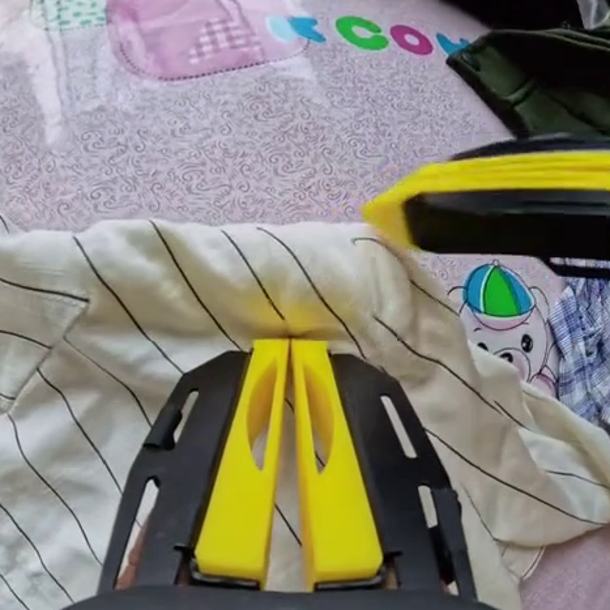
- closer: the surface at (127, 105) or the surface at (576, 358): surface at (127, 105)
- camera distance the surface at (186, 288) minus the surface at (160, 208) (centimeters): -3.3
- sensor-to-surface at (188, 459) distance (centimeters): 7.5
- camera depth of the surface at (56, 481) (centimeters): 12.4
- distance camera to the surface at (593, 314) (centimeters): 22.2
